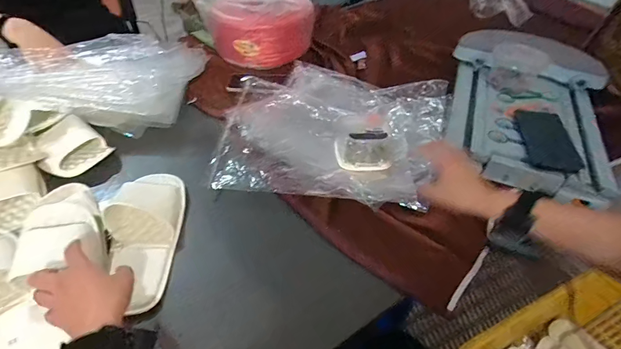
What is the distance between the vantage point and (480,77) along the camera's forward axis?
0.941 meters

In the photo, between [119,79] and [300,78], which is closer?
[119,79]

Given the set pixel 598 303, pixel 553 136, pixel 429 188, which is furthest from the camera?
pixel 598 303

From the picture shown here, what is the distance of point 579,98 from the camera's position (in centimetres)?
97.0

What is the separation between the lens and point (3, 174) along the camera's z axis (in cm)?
63.0

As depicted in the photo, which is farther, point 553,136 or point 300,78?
point 300,78

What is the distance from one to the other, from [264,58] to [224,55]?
4.81 inches

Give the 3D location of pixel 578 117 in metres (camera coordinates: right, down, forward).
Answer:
(0.621, -0.132, 0.842)

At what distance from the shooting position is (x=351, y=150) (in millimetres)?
745

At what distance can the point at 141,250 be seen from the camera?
567 mm

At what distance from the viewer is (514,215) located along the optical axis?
0.475 metres

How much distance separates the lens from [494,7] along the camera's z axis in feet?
4.920

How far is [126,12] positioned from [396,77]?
124.0cm

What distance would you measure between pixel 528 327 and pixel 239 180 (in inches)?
42.65

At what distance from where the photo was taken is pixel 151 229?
59.6cm

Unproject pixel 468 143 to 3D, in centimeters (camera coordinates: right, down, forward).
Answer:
(31.5, -6.2, 72.6)

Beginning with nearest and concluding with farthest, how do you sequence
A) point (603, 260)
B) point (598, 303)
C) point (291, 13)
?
1. point (603, 260)
2. point (291, 13)
3. point (598, 303)

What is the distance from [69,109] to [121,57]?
0.149 metres

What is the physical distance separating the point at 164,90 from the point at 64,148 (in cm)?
22.0

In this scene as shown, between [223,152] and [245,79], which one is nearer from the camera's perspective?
[223,152]

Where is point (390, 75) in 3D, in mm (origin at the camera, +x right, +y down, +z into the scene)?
(249, -306, 1128)

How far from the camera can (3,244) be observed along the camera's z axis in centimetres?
55.7
